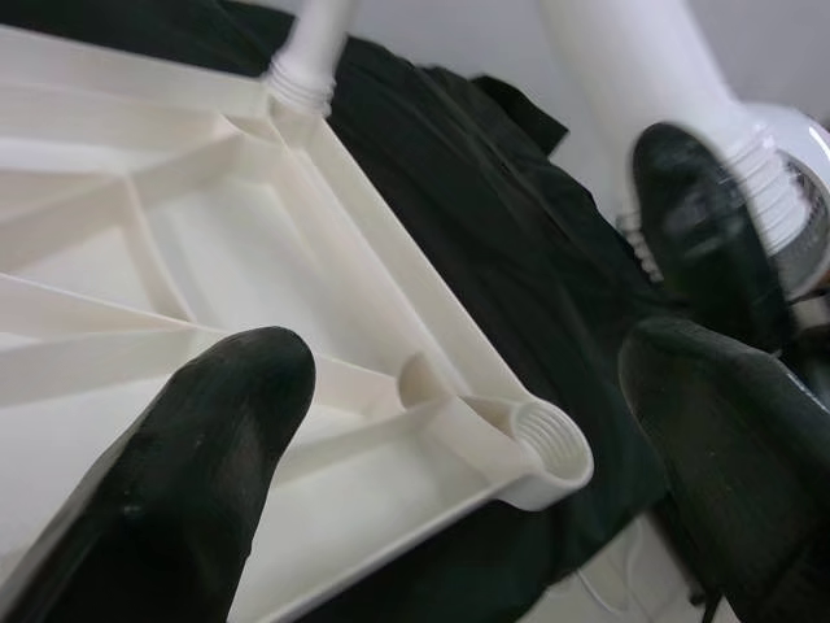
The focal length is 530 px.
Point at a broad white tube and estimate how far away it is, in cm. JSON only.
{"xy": [301, 74], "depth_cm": 37.4}
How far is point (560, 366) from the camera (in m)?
0.407
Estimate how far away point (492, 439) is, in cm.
27.1
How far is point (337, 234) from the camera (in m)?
0.347
